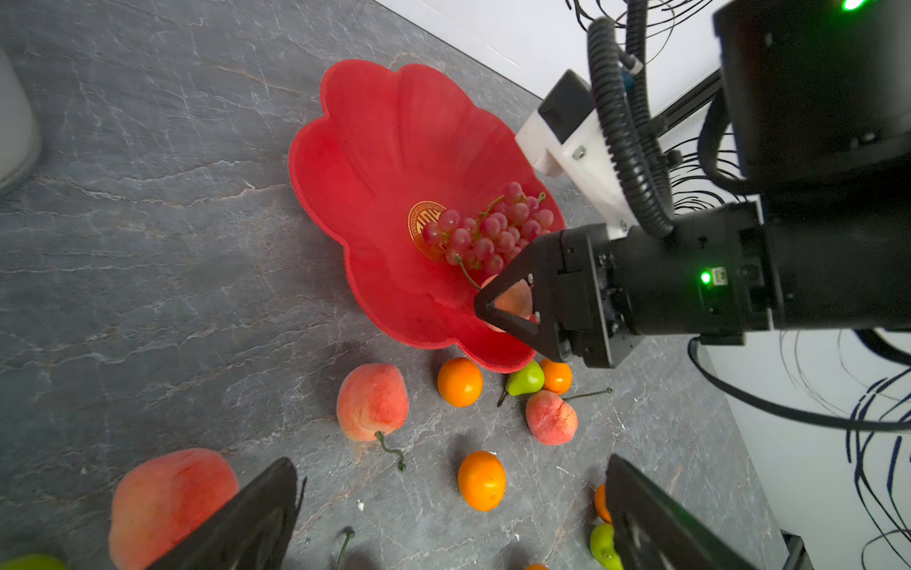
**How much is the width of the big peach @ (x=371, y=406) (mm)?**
39

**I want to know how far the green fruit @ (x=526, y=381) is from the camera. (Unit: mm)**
263

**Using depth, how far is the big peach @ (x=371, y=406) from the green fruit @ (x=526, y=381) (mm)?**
139

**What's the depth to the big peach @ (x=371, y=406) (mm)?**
172

